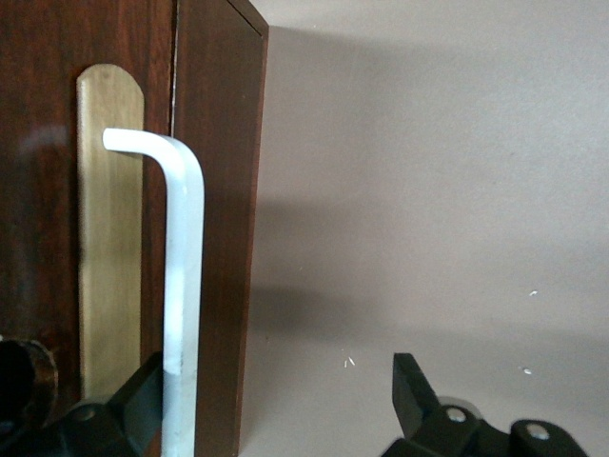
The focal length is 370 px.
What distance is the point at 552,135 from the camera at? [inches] 8.9 inches.
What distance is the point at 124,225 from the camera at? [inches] 5.4 inches.
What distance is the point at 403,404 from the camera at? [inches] 5.3 inches.
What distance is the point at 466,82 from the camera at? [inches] 9.2 inches.
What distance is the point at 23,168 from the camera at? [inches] 3.9 inches.
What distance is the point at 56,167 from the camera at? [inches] 4.3 inches.
